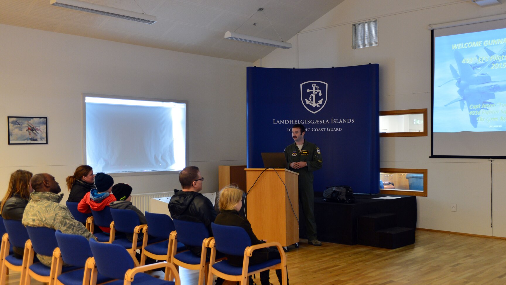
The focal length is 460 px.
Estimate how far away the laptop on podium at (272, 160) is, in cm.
609.0
